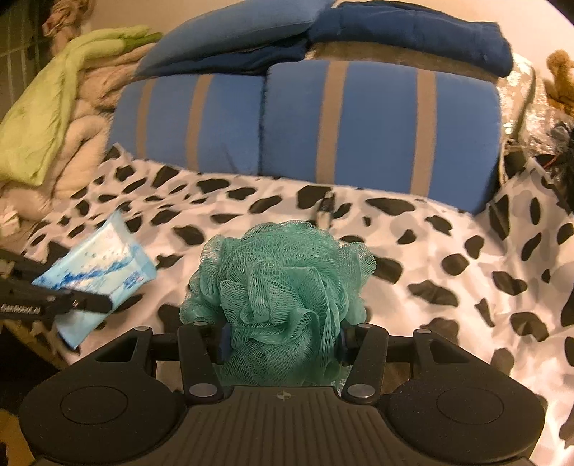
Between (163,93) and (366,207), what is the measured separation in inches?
27.12

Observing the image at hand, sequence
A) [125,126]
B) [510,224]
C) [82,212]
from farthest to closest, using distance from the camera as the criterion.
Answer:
[125,126] > [82,212] > [510,224]

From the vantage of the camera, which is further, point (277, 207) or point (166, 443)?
point (277, 207)

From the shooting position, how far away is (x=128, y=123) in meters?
0.723

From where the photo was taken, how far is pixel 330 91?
53.8cm

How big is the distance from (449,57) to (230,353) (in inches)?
29.69

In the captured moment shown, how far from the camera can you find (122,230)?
0.747 ft

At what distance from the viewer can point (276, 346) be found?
0.097m

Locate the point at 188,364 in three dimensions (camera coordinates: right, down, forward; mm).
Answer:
(-27, 33, 69)

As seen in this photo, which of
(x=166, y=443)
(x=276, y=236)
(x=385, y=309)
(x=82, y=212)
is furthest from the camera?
(x=82, y=212)

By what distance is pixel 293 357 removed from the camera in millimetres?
97

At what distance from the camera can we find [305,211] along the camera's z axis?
0.578m

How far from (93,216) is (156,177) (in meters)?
0.232

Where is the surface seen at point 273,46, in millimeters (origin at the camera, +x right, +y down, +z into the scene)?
(-27, -540, 567)

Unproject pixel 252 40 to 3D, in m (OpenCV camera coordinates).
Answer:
(-0.084, -0.562, 0.560)

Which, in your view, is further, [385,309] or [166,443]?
[385,309]

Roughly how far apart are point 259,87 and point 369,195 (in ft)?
1.367

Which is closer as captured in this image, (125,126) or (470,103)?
(470,103)

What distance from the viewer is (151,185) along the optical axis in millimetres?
732

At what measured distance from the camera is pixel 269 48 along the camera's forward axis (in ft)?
1.868

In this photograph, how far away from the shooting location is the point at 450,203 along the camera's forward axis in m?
0.515

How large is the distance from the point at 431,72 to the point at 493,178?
0.278 meters

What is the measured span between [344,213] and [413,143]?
0.222 metres
